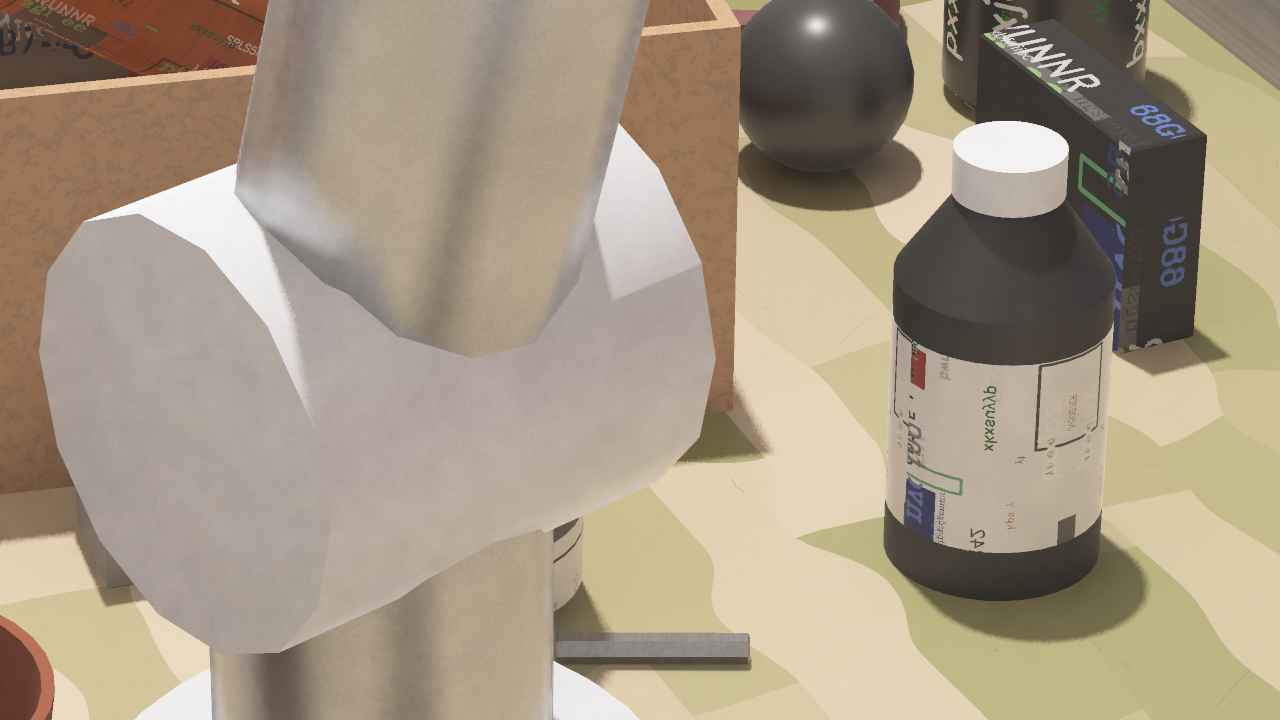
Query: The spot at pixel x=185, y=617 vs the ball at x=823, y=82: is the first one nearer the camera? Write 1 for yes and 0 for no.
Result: 1
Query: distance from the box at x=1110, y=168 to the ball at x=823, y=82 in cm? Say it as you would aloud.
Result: Twelve centimetres.
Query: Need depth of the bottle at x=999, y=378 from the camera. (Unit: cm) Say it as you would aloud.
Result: One hundred thirty-eight centimetres.
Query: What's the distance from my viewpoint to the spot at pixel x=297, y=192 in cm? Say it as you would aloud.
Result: One hundred fifteen centimetres.
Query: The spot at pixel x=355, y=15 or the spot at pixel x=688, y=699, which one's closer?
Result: The spot at pixel x=355, y=15.
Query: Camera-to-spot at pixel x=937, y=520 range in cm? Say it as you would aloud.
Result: One hundred forty centimetres.
